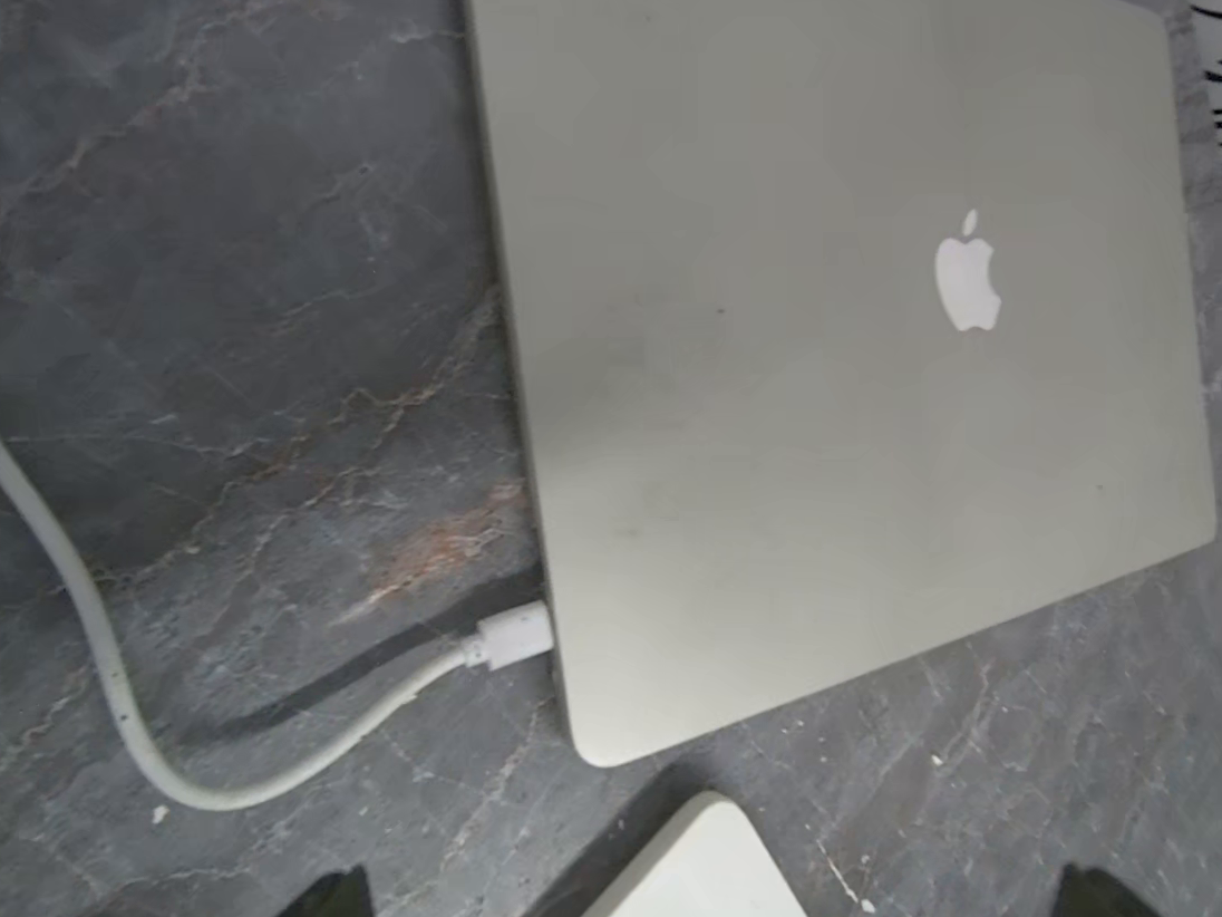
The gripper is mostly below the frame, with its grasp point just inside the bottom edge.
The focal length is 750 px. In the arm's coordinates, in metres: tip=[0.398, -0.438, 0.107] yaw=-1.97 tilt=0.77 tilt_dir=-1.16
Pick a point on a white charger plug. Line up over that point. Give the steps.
White charger plug: pixel (513, 633)
Going straight down, the gripper lands at: (480, 737)
Gap right in the picture: about 0.003 m
Gap up in the picture: about 0.023 m
Picture right, in the arm's axes = (cos(yaw), sin(yaw)) = (cos(-1.97), sin(-1.97)) = (-0.389, -0.921)
Picture up, in the arm's axes = (-sin(yaw), cos(yaw)) = (0.921, -0.389)
Move = gap right * picture right + gap up * picture up = 0.003 * (-0.389, -0.921) + 0.023 * (0.921, -0.389) = (0.020, -0.012) m
New position = tip + move = (0.398, -0.438) + (0.020, -0.012) = (0.418, -0.450) m
Length of the move = sqrt(0.020^2 + (-0.012)^2) = 0.023 m
Lined up before the move (within 0.02 m)? 0.023 >= 0.02, so no
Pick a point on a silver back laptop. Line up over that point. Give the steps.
Silver back laptop: pixel (802, 290)
Going straight down, the gripper lands at: (480, 737)
Gap right in the picture: about 0.083 m
Gap up in the picture: about 0.107 m
Picture right, in the arm's axes = (cos(yaw), sin(yaw)) = (cos(-1.97), sin(-1.97)) = (-0.389, -0.921)
Picture up, in the arm's axes = (-sin(yaw), cos(yaw)) = (0.921, -0.389)
Move = gap right * picture right + gap up * picture up = 0.083 * (-0.389, -0.921) + 0.107 * (0.921, -0.389) = (0.066, -0.118) m
New position = tip + move = (0.398, -0.438) + (0.066, -0.118) = (0.464, -0.556) m
Length of the move = sqrt(0.066^2 + (-0.118)^2) = 0.135 m
Lined up before the move (within 0.02 m)? 0.135 >= 0.02, so no
